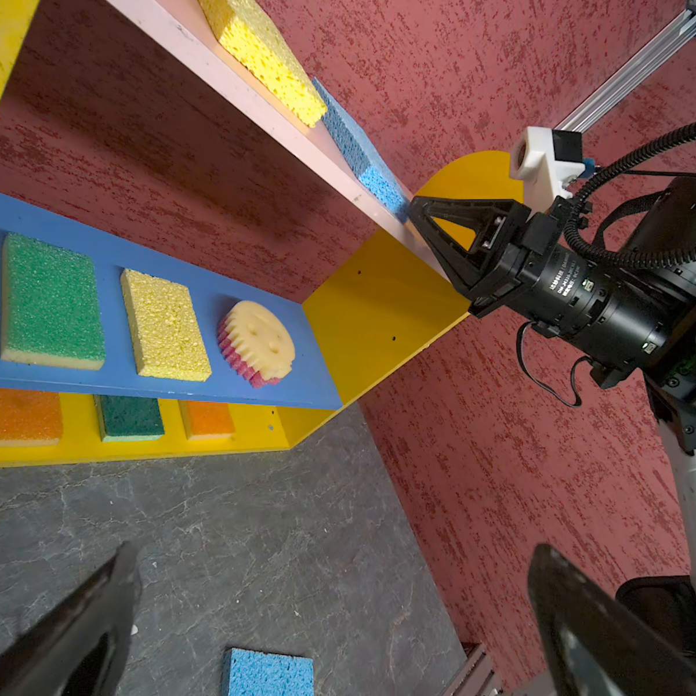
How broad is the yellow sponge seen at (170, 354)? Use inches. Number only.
3.0
